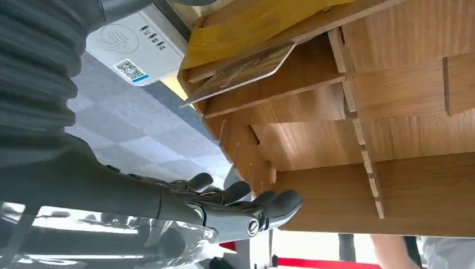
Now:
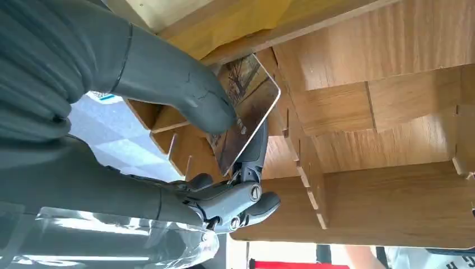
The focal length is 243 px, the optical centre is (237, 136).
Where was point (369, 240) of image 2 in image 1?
[434, 230]
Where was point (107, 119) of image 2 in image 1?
[131, 117]
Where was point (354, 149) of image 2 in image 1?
[413, 135]
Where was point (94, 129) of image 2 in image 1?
[118, 127]
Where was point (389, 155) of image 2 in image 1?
[453, 141]
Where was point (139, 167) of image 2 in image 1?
[160, 164]
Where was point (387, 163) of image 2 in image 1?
[451, 150]
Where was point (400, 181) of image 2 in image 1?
[469, 168]
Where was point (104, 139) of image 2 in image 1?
[127, 137]
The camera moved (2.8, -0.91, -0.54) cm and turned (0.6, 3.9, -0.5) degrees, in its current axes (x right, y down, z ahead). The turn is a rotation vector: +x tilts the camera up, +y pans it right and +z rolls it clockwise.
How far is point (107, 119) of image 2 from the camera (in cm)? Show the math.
Same point in image 1: (131, 117)
Lens distortion: small
Without the rotation = (131, 117) rotated by (-0.6, -3.9, 0.5) degrees = (111, 118)
Shift in x = 111 - 107 = 4 px, too small to triangulate
Depth by eye: about 180.9 cm
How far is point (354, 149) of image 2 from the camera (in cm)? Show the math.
Same point in image 1: (413, 135)
Lens distortion: small
Without the rotation = (413, 135) rotated by (-0.6, -3.9, 0.5) degrees = (389, 139)
Shift in x = 389 - 354 = 35 px
Pixels from centre = 389 - 237 = 152 px
Depth = (focal length * move right - pixels from centre * move ahead) / shift = (243 * 2.8 - 152 * (-0.54)) / 35 = (680.4 - (-82.08)) / 35 = 762.48 / 35 = 21.8 cm
